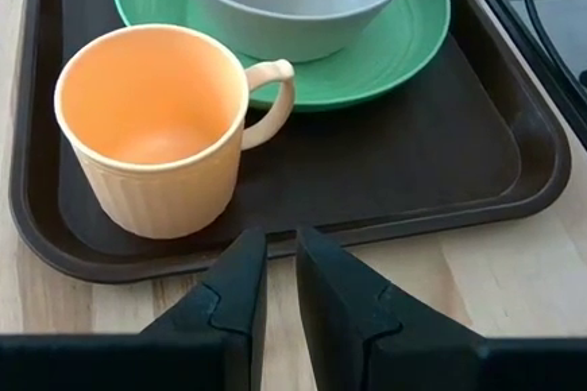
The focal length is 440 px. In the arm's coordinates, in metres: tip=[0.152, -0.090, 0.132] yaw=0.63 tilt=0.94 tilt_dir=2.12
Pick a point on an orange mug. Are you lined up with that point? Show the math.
Orange mug: pixel (154, 131)
Where the gripper would land if it went straight down: (241, 360)
Error right in the picture ≈ -0.055 m
Error up in the picture ≈ 0.120 m
Picture right, in the arm's axes = (cos(yaw), sin(yaw)) = (cos(0.63), sin(0.63)) = (0.808, 0.589)
Picture up, in the arm's axes = (-sin(yaw), cos(yaw)) = (-0.589, 0.808)
Move = error right × picture right + error up × picture up = -0.055 × (0.808, 0.589) + 0.120 × (-0.589, 0.808) = (-0.115, 0.065) m
Goal = tip + move = (0.152, -0.090) + (-0.115, 0.065) = (0.037, -0.025) m
Length of the move = √((-0.115)² + 0.065²) = 0.132 m
Lined up (within 0.02 m)? 0.132 ≥ 0.02, so no
